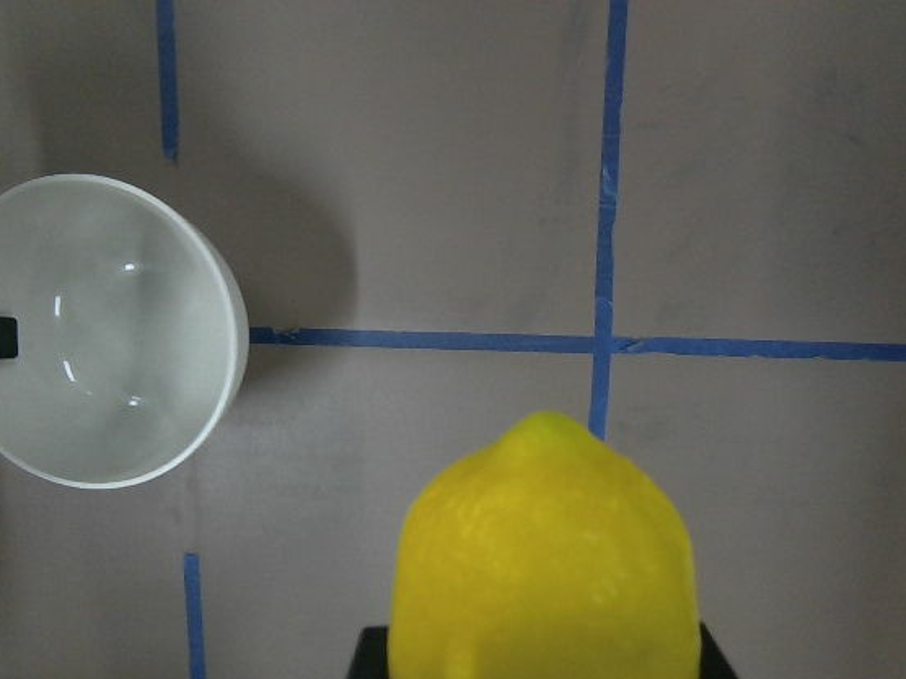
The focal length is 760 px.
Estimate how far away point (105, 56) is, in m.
0.409
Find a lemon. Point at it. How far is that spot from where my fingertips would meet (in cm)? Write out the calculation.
Where the fingertips would meet: at (530, 665), depth ≈ 16.0 cm
Lemon: at (545, 635), depth ≈ 11.6 cm
Forward = object depth − fingertip depth = 11.6 − 16.0 = -4.4 cm
Right of the fingertips ≈ -0.1 cm
Down from the fingertips ≈ -2.0 cm
Total distance = √(forward² + right² + down²) = √((-4.4)² + (-0.1)² + (-2.0)²) = 4.8 cm
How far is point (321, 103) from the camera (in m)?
0.409
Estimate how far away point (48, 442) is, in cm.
39.7
